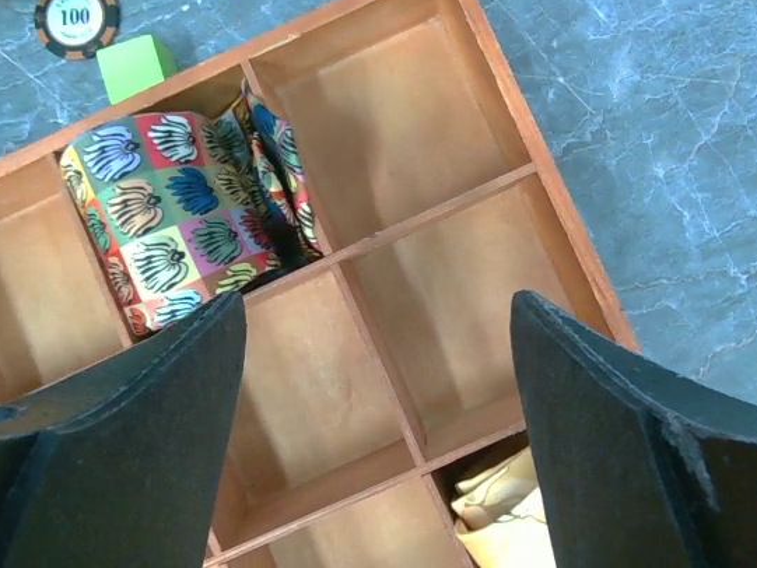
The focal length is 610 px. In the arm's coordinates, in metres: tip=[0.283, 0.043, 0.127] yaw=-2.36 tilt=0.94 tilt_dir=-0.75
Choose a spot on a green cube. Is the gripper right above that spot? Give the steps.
Green cube: at (136, 63)
Going straight down, the gripper lands at: (393, 287)
Error right in the image ≈ -0.107 m
Error up in the image ≈ 0.094 m
Image right, in the arm's axes = (cos(yaw), sin(yaw)) = (cos(-2.36), sin(-2.36)) = (-0.710, -0.704)
Image up, in the arm's axes = (-sin(yaw), cos(yaw)) = (0.704, -0.710)
Move = error right * image right + error up * image up = -0.107 * (-0.710, -0.704) + 0.094 * (0.704, -0.710) = (0.142, 0.009) m
Target = tip + move = (0.283, 0.043) + (0.142, 0.009) = (0.425, 0.052) m
Length of the move = sqrt(0.142^2 + 0.009^2) = 0.142 m
Lined up (within 0.02 m)? 0.142 >= 0.02, so no
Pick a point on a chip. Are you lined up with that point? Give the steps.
Chip: at (79, 18)
Going straight down, the gripper lands at: (393, 287)
Error right in the image ≈ -0.145 m
Error up in the image ≈ 0.122 m
Image right, in the arm's axes = (cos(yaw), sin(yaw)) = (cos(-2.36), sin(-2.36)) = (-0.710, -0.704)
Image up, in the arm's axes = (-sin(yaw), cos(yaw)) = (0.704, -0.710)
Move = error right * image right + error up * image up = -0.145 * (-0.710, -0.704) + 0.122 * (0.704, -0.710) = (0.189, 0.015) m
Target = tip + move = (0.283, 0.043) + (0.189, 0.015) = (0.472, 0.058) m
Length of the move = sqrt(0.189^2 + 0.015^2) = 0.190 m
Lined up (within 0.02 m)? 0.190 >= 0.02, so no
